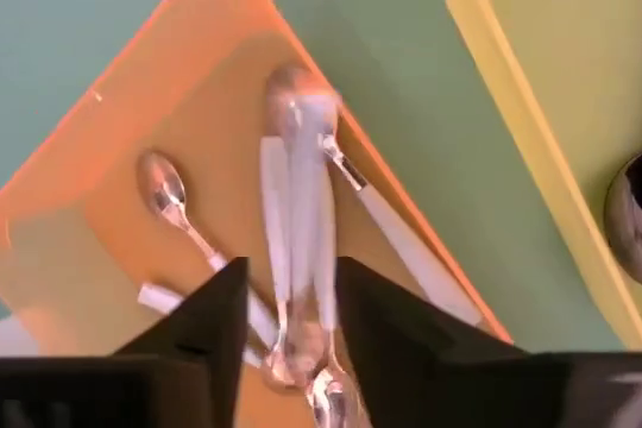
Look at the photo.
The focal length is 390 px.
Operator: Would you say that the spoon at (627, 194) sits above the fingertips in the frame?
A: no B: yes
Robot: B
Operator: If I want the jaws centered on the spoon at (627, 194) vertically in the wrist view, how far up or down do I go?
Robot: 1.0 centimeters up
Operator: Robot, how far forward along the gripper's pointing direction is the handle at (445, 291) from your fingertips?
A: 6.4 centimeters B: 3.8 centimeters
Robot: A
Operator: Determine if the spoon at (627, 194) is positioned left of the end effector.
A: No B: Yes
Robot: A
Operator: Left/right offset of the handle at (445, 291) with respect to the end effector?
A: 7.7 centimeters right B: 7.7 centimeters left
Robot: A
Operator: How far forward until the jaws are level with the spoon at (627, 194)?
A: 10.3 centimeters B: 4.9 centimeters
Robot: B
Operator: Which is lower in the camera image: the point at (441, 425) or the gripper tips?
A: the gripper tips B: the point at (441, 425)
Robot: B
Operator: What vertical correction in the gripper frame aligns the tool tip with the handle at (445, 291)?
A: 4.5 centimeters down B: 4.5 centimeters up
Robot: A
